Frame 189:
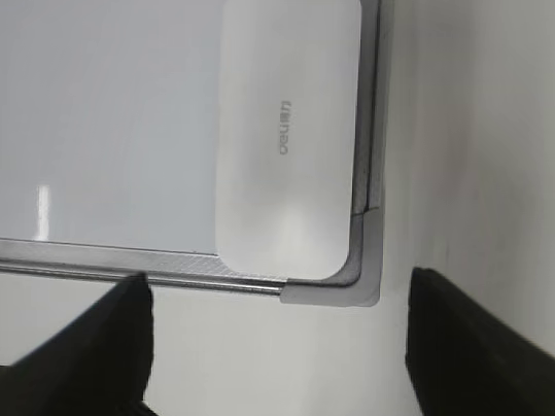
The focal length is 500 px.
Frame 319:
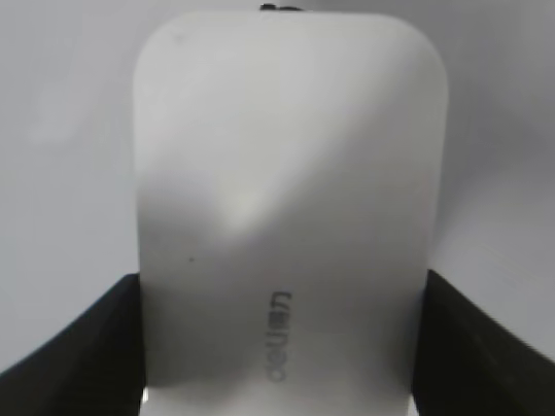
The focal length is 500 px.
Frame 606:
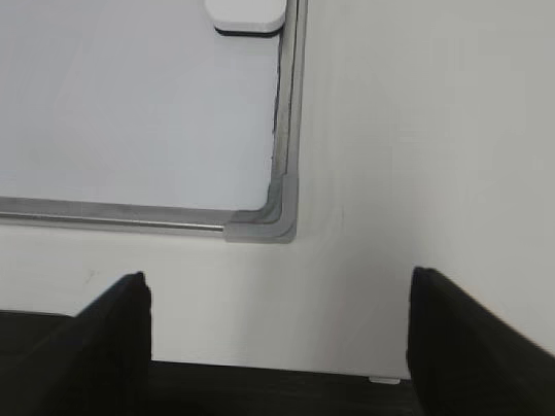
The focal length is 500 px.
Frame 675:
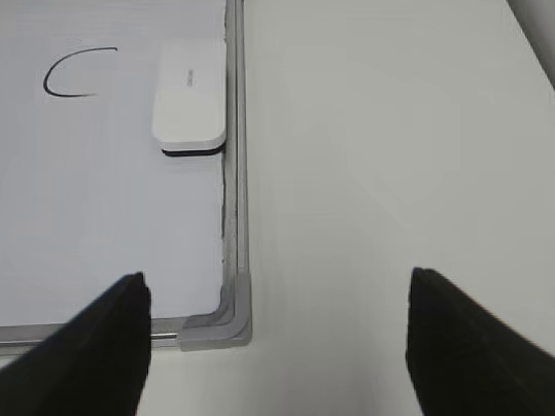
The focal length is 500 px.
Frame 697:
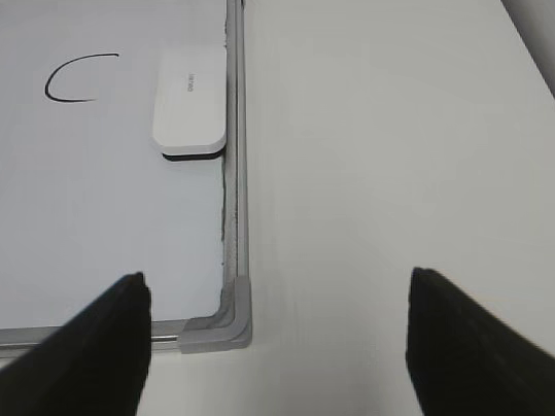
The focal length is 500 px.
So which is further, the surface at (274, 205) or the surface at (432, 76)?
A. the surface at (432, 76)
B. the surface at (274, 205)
A
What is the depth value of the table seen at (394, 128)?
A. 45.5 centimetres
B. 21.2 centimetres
A
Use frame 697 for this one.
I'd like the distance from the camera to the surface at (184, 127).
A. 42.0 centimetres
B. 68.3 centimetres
A
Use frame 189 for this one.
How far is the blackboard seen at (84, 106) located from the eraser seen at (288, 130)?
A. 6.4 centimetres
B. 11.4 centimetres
B
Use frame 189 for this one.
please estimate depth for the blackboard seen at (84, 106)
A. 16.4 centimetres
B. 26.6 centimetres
B
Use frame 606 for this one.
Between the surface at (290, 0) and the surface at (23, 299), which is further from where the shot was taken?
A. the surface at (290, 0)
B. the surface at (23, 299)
A
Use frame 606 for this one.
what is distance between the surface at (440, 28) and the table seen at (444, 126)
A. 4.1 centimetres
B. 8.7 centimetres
B
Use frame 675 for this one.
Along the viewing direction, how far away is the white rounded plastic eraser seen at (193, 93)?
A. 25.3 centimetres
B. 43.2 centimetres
B
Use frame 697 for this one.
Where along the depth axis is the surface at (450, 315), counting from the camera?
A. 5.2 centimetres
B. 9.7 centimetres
B
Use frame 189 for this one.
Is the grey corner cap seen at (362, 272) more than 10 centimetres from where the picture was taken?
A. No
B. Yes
B
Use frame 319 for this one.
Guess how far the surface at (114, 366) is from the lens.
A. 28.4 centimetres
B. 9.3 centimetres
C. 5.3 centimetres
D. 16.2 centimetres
B
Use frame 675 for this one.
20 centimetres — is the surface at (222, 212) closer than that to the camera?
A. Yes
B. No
B
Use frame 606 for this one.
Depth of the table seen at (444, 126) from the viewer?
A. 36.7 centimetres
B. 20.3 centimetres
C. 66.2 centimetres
A
